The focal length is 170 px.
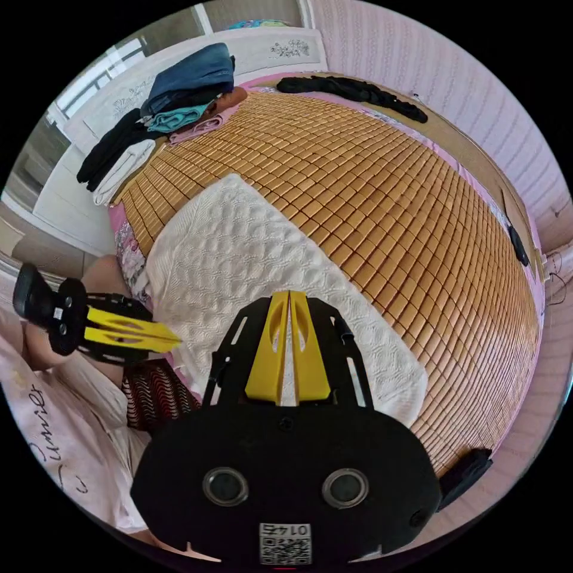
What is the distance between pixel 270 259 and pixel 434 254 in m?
0.28

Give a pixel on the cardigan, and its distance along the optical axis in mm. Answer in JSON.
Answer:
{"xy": [257, 262], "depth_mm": 223}

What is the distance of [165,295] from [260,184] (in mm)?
258

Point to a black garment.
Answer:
[352,89]

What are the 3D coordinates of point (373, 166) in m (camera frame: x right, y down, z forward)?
(0.183, -0.270, 0.271)

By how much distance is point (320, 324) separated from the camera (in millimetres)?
88

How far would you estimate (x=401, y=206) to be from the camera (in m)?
0.25

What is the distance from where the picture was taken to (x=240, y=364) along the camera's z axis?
0.223ft

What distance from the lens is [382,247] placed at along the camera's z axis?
0.23 m

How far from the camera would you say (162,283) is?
0.765 ft

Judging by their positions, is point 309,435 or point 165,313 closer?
point 309,435

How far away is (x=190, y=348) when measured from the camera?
0.685 ft

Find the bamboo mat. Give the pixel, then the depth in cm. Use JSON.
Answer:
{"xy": [388, 197], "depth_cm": 25.3}

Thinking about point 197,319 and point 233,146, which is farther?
point 233,146

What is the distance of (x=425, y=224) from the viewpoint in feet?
0.78

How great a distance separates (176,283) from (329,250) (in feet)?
0.79

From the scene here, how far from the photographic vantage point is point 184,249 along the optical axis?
9.14 inches

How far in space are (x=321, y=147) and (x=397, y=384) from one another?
0.47 meters

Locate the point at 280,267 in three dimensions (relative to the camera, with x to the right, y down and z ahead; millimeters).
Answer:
(-11, -34, 222)

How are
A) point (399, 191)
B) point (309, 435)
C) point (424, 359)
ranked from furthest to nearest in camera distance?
point (399, 191) > point (424, 359) > point (309, 435)
